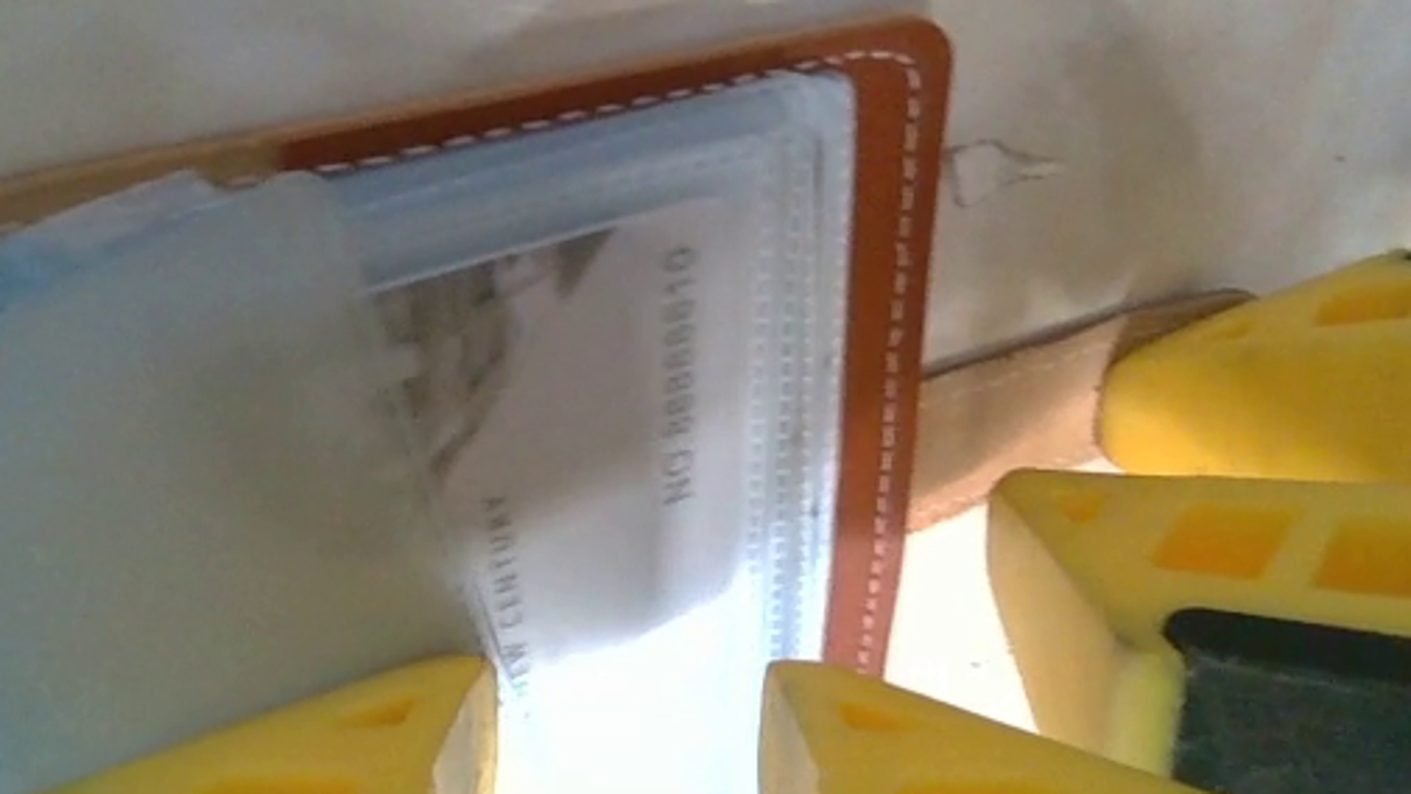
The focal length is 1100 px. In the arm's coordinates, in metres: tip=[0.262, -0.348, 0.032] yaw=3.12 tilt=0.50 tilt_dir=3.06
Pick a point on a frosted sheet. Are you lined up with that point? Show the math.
Frosted sheet: at (51, 499)
Spot straight below the gripper: (581, 647)
Offset right in the image ≈ -0.038 m
Offset up in the image ≈ 0.029 m
Image right, in the arm's axes = (cos(yaw), sin(yaw)) = (cos(3.12), sin(3.12)) = (-1.000, 0.022)
Image up, in the arm's axes = (-sin(yaw), cos(yaw)) = (-0.022, -1.000)
Move = offset right × image right + offset up × image up = -0.038 × (-1.000, 0.022) + 0.029 × (-0.022, -1.000) = (0.037, -0.030) m
Target = tip + move = (0.262, -0.348) + (0.037, -0.030) = (0.299, -0.378) m
Length of the move = √(0.037² + (-0.030)²) = 0.048 m
Lined up (within 0.02 m)? 0.048 ≥ 0.02, so no
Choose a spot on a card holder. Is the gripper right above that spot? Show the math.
Card holder: at (884, 328)
Spot straight below the gripper: (581, 647)
Offset right in the image ≈ 0.036 m
Offset up in the image ≈ 0.023 m
Image right, in the arm's axes = (cos(yaw), sin(yaw)) = (cos(3.12), sin(3.12)) = (-1.000, 0.022)
Image up, in the arm's axes = (-sin(yaw), cos(yaw)) = (-0.022, -1.000)
Move = offset right × image right + offset up × image up = 0.036 × (-1.000, 0.022) + 0.023 × (-0.022, -1.000) = (-0.037, -0.022) m
Target = tip + move = (0.262, -0.348) + (-0.037, -0.022) = (0.225, -0.370) m
Length of the move = √((-0.037)² + (-0.022)²) = 0.043 m
Lined up (within 0.02 m)? 0.043 ≥ 0.02, so no
